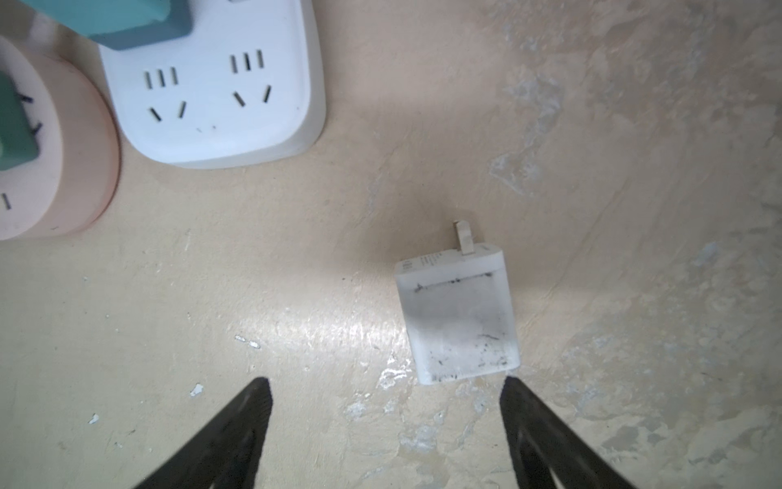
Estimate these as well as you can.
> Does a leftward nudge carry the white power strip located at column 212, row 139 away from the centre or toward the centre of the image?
away from the centre
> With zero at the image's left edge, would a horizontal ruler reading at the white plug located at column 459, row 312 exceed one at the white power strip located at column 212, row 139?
yes
